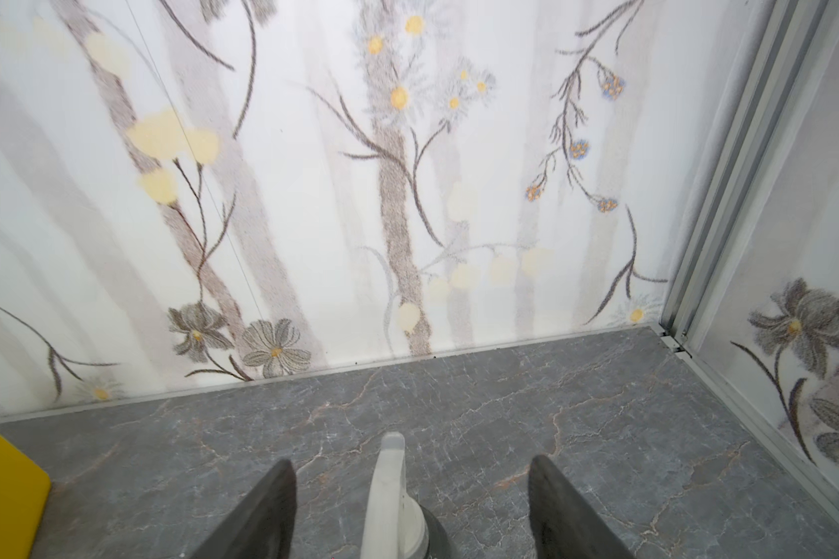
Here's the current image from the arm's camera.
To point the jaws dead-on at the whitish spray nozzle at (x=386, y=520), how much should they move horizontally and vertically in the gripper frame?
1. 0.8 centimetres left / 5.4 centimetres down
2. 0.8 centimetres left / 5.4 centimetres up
1

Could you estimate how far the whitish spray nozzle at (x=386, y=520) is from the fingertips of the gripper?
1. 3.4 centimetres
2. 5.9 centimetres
2

